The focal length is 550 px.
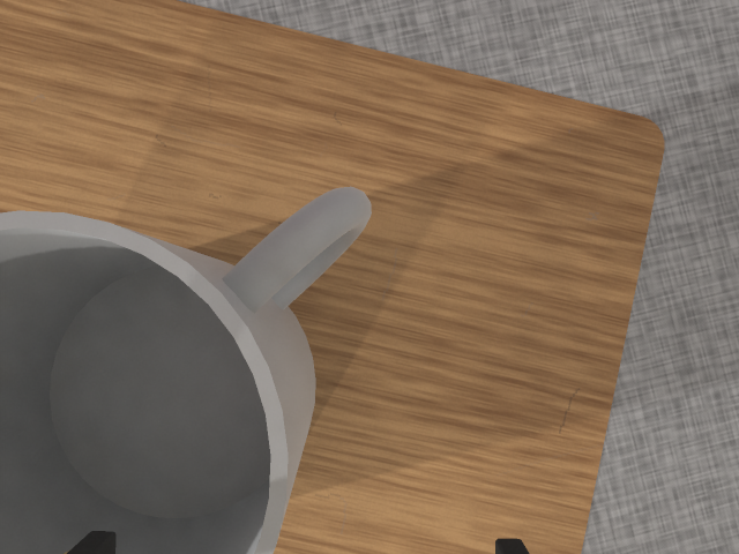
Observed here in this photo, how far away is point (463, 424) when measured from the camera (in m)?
0.19

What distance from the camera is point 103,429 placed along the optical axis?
0.18 metres

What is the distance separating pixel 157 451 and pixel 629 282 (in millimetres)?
170

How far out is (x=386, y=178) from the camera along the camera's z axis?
0.630 feet

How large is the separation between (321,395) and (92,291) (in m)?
0.08

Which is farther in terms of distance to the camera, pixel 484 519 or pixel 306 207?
pixel 484 519

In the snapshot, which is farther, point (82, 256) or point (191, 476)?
point (191, 476)

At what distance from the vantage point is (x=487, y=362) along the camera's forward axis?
0.19m

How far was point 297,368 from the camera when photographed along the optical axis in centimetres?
13.6

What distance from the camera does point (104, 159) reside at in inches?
7.40

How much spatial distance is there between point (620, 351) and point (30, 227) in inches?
7.04

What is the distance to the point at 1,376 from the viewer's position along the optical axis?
15.3 cm

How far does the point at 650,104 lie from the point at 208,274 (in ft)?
0.56

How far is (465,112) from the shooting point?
0.638 feet

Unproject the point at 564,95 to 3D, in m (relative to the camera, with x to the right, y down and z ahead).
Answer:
(0.069, -0.065, 0.197)

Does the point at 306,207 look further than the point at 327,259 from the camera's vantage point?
No

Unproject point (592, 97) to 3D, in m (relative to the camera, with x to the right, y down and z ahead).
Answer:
(0.080, -0.064, 0.197)
